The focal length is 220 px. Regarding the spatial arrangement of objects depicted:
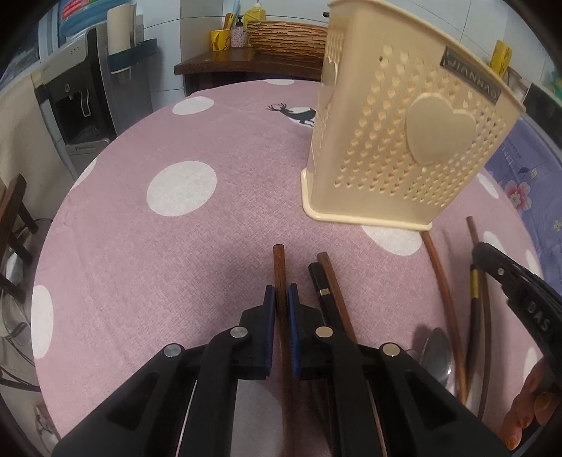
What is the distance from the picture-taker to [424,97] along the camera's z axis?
2.91 inches

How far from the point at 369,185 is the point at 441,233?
4.56 inches

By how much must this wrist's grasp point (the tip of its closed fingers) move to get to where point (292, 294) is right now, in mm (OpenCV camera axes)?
(6, -5, -23)

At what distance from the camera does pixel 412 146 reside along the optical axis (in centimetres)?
10.3

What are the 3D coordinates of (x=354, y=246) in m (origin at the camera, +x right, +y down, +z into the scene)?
(0.055, 0.008, 0.158)

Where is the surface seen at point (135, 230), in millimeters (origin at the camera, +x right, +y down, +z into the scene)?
(-119, -4, 145)

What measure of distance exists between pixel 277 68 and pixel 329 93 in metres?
0.577

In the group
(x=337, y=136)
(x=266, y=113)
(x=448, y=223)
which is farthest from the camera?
(x=266, y=113)

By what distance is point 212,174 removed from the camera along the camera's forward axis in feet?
0.613

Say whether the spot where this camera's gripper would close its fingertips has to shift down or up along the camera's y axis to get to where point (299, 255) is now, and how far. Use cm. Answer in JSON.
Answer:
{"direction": "up", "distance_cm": 2.1}

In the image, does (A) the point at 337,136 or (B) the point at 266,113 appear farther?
(B) the point at 266,113

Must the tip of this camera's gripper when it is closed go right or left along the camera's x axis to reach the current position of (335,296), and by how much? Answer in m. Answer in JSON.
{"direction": "right", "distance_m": 0.034}

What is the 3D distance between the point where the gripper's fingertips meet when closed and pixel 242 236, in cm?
5.0

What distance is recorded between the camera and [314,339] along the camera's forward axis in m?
0.073

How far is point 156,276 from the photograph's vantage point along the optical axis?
12.8 centimetres

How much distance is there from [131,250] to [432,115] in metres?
0.218

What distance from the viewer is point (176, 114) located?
25.7 cm

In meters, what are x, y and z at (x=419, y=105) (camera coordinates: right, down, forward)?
(0.071, -0.067, 0.079)

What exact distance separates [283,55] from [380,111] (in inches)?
25.76

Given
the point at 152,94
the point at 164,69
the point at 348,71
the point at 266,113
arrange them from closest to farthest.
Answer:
the point at 348,71 → the point at 266,113 → the point at 164,69 → the point at 152,94

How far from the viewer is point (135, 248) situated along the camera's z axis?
0.450 ft

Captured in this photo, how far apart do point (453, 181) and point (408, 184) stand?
43 millimetres

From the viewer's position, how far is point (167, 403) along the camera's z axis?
4.2 cm

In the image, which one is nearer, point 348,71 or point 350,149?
point 348,71

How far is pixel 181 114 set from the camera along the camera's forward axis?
257 millimetres

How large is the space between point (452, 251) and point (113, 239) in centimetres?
31.3
